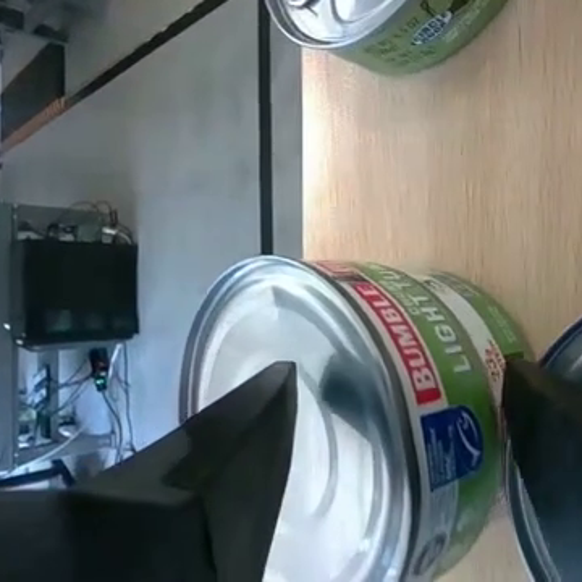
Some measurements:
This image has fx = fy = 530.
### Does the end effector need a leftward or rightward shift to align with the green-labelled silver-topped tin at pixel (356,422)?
Left

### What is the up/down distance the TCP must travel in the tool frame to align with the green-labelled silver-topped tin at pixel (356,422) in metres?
Down by 0.004m

